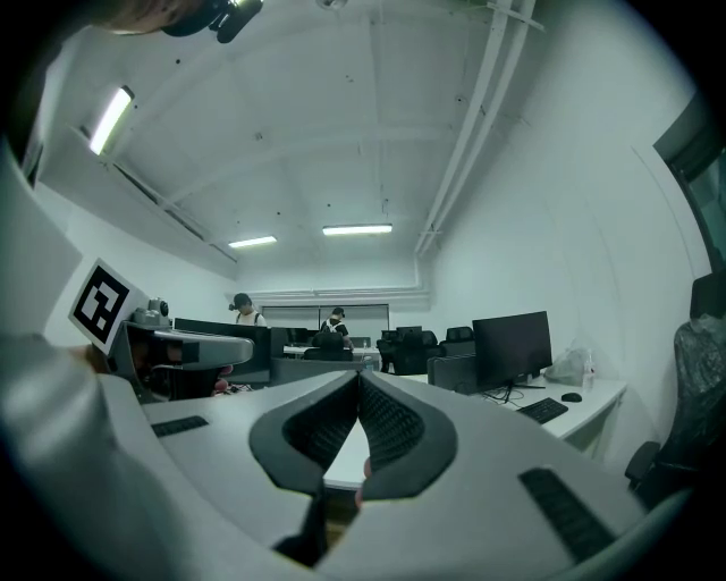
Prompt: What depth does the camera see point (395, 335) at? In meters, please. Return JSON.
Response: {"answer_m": 2.611}

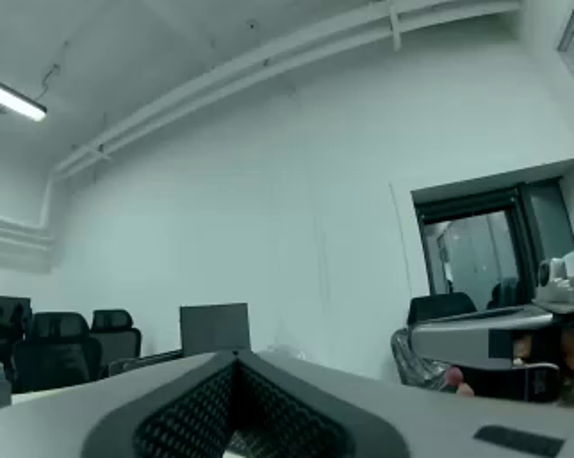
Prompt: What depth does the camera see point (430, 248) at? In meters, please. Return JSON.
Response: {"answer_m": 1.753}

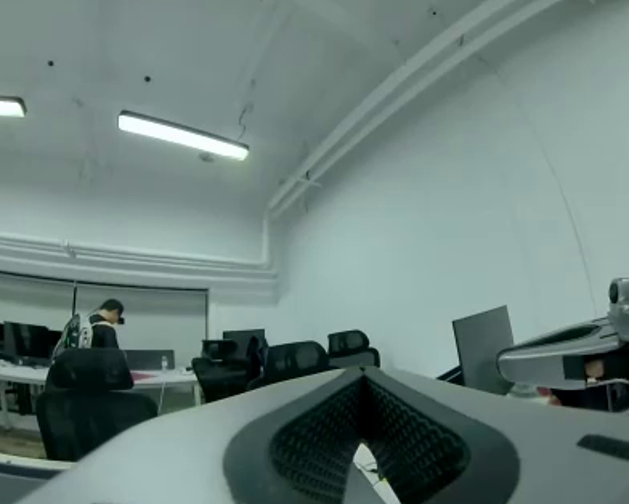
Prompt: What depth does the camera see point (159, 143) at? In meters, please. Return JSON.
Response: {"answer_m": 2.633}

